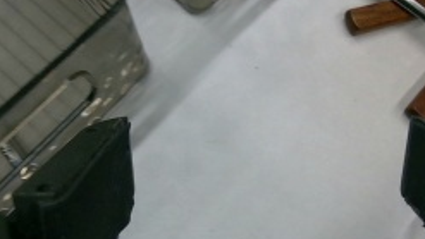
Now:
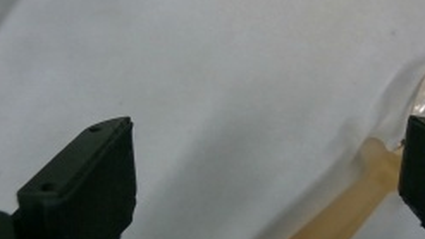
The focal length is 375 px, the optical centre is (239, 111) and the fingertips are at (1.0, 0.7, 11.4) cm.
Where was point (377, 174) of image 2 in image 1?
out of view
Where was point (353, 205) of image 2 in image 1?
out of view
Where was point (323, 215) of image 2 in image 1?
out of view
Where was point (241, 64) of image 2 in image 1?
[309, 191]
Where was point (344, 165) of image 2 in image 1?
out of view
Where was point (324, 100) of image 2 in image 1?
[366, 225]
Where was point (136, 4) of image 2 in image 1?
[238, 138]
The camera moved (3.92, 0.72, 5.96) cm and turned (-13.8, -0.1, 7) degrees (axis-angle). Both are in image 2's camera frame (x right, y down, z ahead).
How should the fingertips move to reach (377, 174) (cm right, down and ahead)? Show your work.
Match in image 1: out of view, so can't triangulate
Estimated depth ≈ 13.8 cm
Right of the camera = (x - centre x) * depth / focal length = (377 - 239) * 13.8 / 375 = 5.1 cm
Down from the camera = (y - centre y) * depth / focal length = (174 - 111) * 13.8 / 375 = 2.3 cm
Offset = (right, down, depth) - fingertips = (5.1, 2.3, 13.8) - (1.0, 0.7, 11.4) = (4.1, 1.6, 2.4) cm
Between the fingers? no
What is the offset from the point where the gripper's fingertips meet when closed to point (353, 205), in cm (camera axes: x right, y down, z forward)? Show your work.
Match in image 1: out of view, so can't triangulate
Estimated depth ≈ 13.8 cm
Right of the camera = (x - centre x) * depth / focal length = (353 - 239) * 13.8 / 375 = 4.2 cm
Down from the camera = (y - centre y) * depth / focal length = (205 - 111) * 13.8 / 375 = 3.5 cm
Offset = (right, down, depth) - fingertips = (4.2, 3.5, 13.8) - (1.0, 0.7, 11.4) = (3.2, 2.8, 2.4) cm
Between the fingers? no
